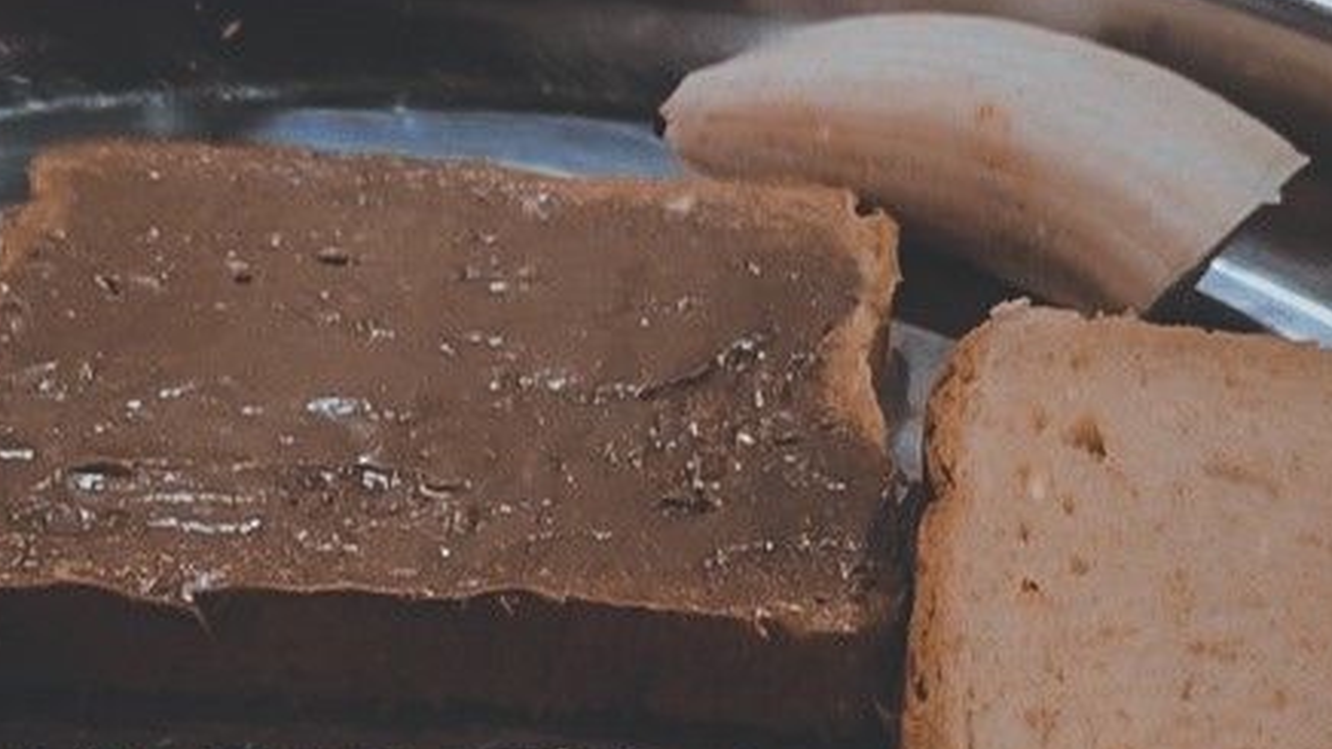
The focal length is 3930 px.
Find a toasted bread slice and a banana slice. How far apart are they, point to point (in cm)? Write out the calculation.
Toasted bread slice: at (410, 453), depth ≈ 43.0 cm
Banana slice: at (997, 145), depth ≈ 46.7 cm
Gap across the image ≈ 7.8 cm
Depth gap = 46.7 − 43.0 = 3.7 cm
Straight-line distance = √(gap across the image² + depth gap²) = √(7.8² + 3.7²) = 8.6 cm
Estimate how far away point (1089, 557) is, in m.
0.418
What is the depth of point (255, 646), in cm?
41.9
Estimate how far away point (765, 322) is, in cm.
44.6
